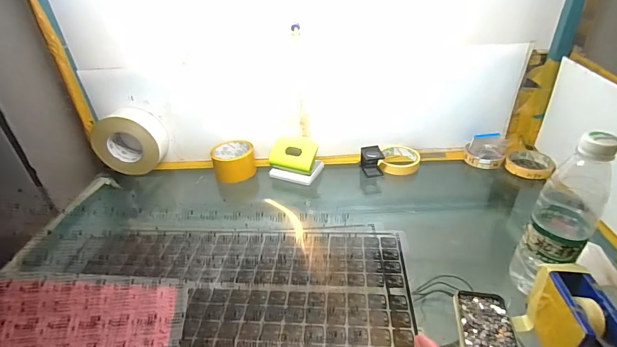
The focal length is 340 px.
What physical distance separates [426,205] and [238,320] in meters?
0.595

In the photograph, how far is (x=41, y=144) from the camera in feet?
3.109

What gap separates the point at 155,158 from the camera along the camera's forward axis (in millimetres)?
763

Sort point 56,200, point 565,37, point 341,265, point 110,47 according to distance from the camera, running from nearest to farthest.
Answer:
point 341,265
point 565,37
point 110,47
point 56,200

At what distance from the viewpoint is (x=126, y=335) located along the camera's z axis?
353 millimetres

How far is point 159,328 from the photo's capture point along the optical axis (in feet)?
1.178

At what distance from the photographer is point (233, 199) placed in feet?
2.686

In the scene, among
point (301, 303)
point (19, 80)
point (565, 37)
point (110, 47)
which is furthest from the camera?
point (19, 80)

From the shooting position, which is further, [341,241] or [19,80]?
[19,80]

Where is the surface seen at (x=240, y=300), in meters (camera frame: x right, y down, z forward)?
(-0.095, 0.179, 0.479)

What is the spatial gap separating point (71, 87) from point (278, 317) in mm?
641

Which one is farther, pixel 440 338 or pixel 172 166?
pixel 172 166

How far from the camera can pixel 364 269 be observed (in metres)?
0.511

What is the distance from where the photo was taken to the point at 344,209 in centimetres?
84.9

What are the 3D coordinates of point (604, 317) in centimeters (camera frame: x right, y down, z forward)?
(29.6, 14.5, 34.0)

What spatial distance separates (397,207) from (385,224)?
5.5 centimetres

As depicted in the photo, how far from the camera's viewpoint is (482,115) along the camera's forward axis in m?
0.808

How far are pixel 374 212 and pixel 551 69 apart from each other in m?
0.481

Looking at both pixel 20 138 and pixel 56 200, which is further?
pixel 56 200

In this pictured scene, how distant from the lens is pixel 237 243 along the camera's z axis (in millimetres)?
572

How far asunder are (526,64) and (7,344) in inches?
36.08

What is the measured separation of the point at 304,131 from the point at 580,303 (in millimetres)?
564

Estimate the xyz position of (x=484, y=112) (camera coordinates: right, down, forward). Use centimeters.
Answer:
(41.5, -14.4, 80.0)
